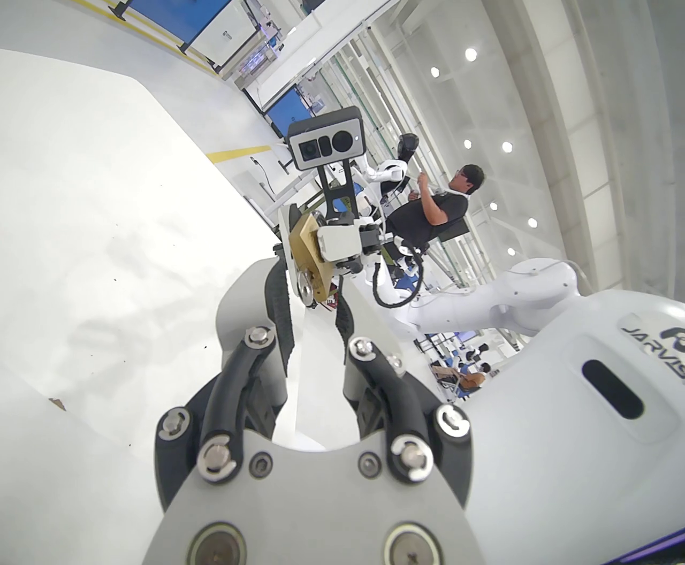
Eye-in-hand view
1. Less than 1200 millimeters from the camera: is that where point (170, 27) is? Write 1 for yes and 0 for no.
0
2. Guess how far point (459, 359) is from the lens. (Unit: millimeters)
4685
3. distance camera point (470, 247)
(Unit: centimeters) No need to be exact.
531
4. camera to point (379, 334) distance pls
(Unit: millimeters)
98
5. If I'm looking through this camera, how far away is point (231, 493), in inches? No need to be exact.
2
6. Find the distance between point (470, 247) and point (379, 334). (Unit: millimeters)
6094
